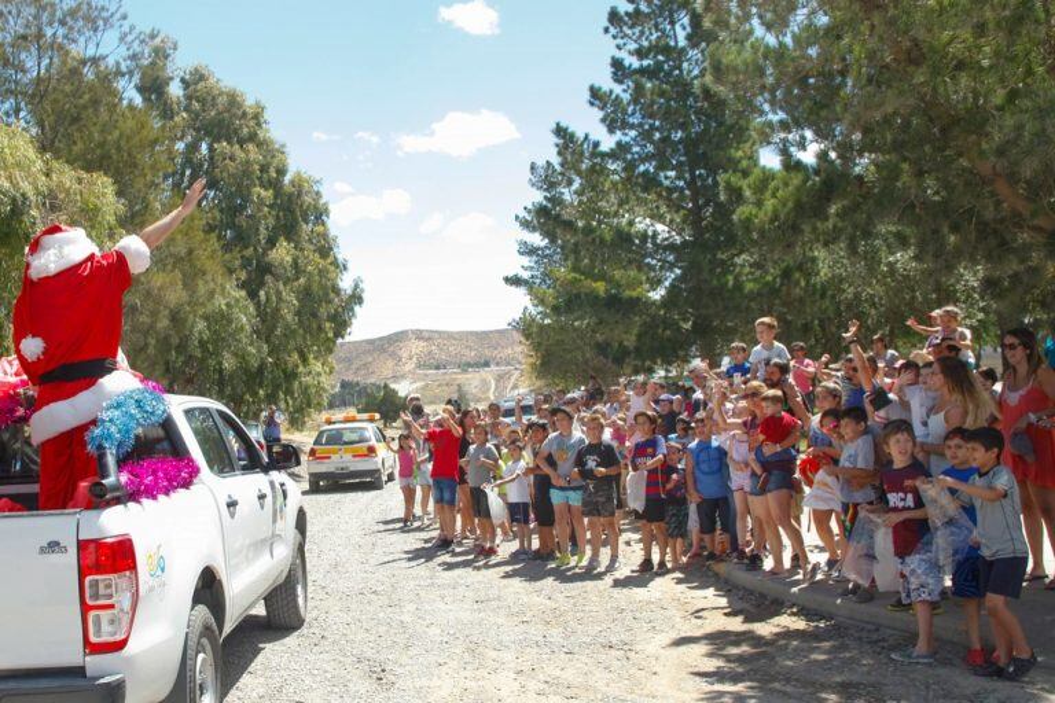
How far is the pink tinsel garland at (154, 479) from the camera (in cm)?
482.4
